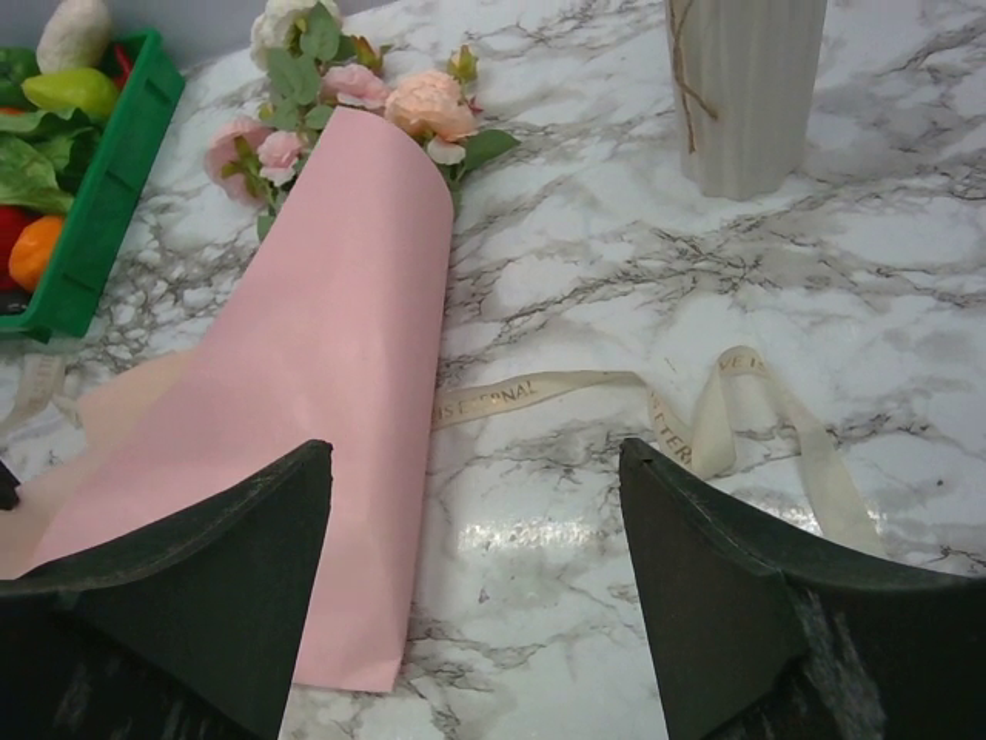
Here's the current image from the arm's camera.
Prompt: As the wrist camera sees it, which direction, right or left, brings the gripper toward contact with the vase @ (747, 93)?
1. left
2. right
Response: 2

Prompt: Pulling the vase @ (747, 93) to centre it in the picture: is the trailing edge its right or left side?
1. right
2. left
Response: 1

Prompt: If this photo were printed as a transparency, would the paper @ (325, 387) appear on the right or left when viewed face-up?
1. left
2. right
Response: 1

